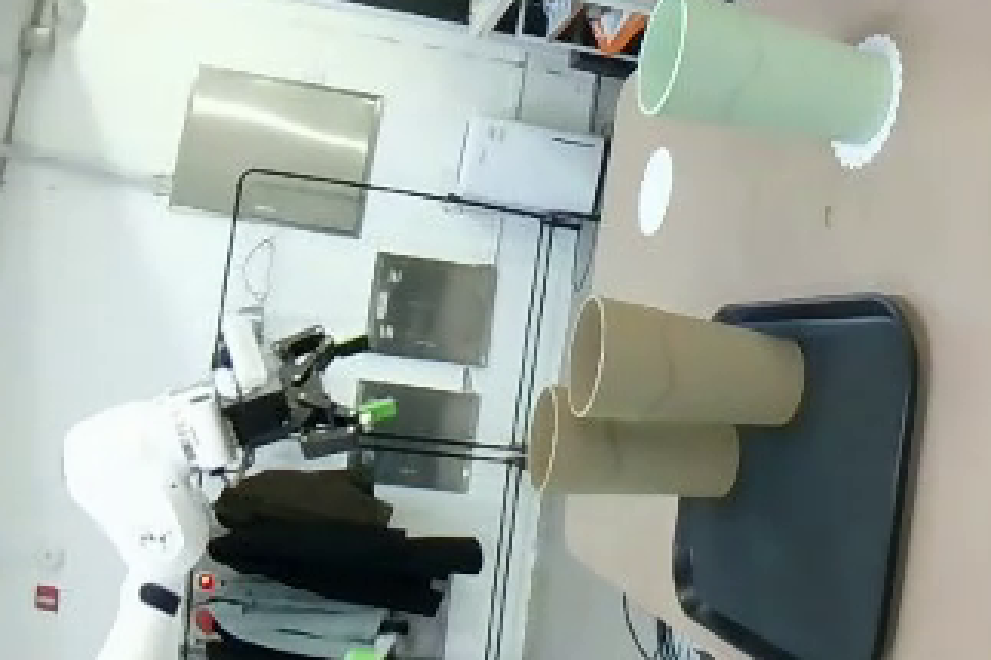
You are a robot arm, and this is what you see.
**The mint cup at (x=716, y=66): how long? Reply in plain English.**
Around 17.5cm, longest side.

**What would you say the width of the tan cup at (x=639, y=360) is? Reply in plain English.**
I'd estimate 7.3cm.

**Does the width of the mint cup at (x=716, y=66) exceed 9.4cm?**
no

**Longest visible extent of the tan cup at (x=639, y=360)? Reply in plain English.**
17.0cm end to end.

**When you look at this photo, can you tell me which of the two, the black tray or the mint cup at (x=716, y=66), is positioned farther away from the camera that took it? Reply in plain English.**
The farther one is the black tray.

**How far is the tan cup at (x=639, y=360) from the mint cup at (x=716, y=66)? Reply in plain English.**
About 20.2cm, straight-line.

